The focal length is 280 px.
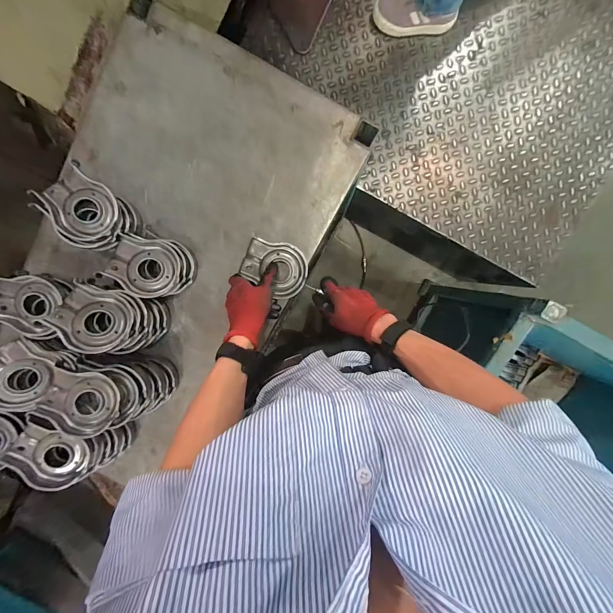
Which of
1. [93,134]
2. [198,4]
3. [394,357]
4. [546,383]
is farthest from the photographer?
[546,383]

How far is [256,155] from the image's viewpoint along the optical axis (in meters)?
0.510

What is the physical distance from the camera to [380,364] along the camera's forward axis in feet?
1.292

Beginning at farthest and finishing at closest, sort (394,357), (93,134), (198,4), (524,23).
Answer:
(524,23)
(198,4)
(93,134)
(394,357)

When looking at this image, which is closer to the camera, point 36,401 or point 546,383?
point 36,401

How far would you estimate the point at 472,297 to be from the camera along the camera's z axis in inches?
42.85

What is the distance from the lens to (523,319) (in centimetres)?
63.8

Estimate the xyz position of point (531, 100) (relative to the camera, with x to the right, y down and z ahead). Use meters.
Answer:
(0.708, -0.649, 0.869)

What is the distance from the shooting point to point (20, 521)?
1.293 metres

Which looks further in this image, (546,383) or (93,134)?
(546,383)

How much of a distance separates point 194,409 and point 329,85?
1.025 m

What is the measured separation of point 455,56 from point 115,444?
1.402 metres

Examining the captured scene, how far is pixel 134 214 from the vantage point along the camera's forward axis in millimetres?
524

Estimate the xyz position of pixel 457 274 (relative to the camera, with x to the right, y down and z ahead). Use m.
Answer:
(0.677, -0.143, 1.236)

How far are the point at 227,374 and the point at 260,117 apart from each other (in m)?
0.453

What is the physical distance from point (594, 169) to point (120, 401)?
1.447 metres

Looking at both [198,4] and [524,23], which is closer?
[198,4]

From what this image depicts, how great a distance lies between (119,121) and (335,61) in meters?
0.718

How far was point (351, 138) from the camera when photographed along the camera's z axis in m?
0.503

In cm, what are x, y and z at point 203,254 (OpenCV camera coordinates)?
(-20.2, -10.3, 54.3)

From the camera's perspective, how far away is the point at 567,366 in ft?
3.647

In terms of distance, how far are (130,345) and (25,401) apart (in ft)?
0.689

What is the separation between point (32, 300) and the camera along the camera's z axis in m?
0.499
